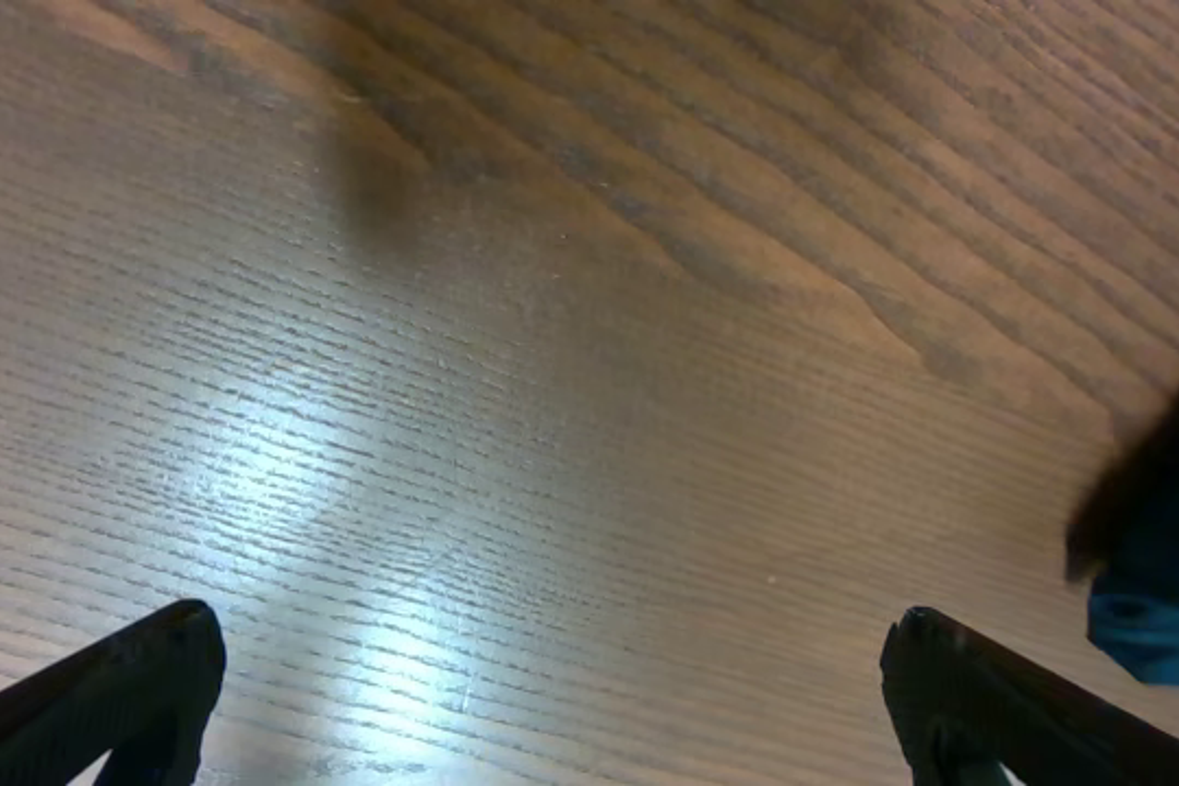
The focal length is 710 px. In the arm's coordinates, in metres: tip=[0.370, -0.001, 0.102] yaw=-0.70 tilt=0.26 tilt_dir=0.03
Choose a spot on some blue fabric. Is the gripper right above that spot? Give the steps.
Blue fabric: pixel (1177, 590)
Spot straight below the gripper: (478, 402)
Error right in the picture: about 0.239 m
Error up in the picture: about -0.072 m
Picture right, in the arm's axes = (cos(yaw), sin(yaw)) = (cos(-0.70), sin(-0.70)) = (0.765, -0.644)
Picture up, in the arm's axes = (-sin(yaw), cos(yaw)) = (0.644, 0.765)
Move = error right * picture right + error up * picture up = 0.239 * (0.765, -0.644) + (-0.072) * (0.644, 0.765) = (0.136, -0.209) m
Goal = tip + move = (0.370, -0.001) + (0.136, -0.209) = (0.506, -0.210) m
Distance to move = sqrt(0.136^2 + (-0.209)^2) = 0.249 m
Lined up (within 0.02 m)? 0.249 >= 0.02, so no
